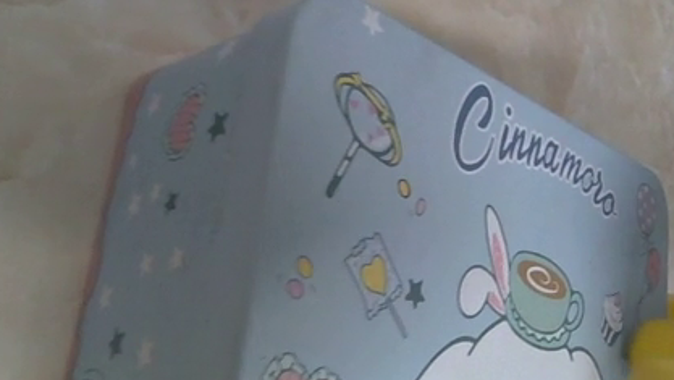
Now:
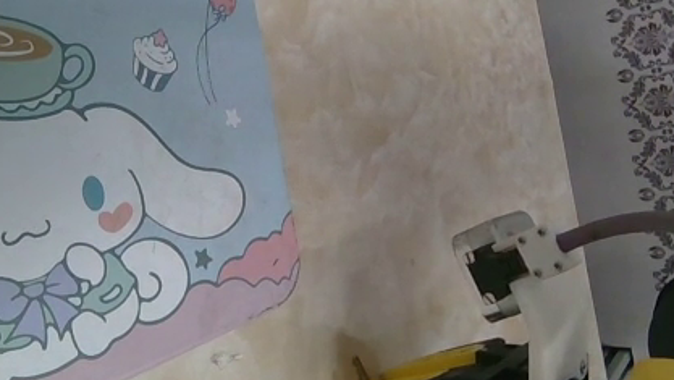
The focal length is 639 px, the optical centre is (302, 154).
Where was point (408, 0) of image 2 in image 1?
[643, 94]
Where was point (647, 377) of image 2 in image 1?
on the gripper
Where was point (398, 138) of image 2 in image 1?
hidden
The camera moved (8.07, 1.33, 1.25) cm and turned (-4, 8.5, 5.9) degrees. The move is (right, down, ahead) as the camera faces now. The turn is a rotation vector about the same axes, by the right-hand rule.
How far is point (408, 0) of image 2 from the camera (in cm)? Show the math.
Same point in image 1: (643, 94)
Lens distortion: small
Without the rotation = (643, 94) rotated by (4, -8.5, -5.9) degrees = (523, 26)
Parallax in x = 523 - 408 = 115 px
Pixels from centre = 523 - 302 = 221 px
Depth = (focal length * move right - pixels from centre * move ahead) / parallax = (639 * 8.07 - 221 * 1.25) / 115 = (5156.73 - 276.25) / 115 = 4880.48 / 115 = 42.4 cm
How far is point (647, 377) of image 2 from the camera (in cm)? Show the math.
Same point in image 1: it moves with the camera, so can't triangulate
Depth ~ 8.9 cm
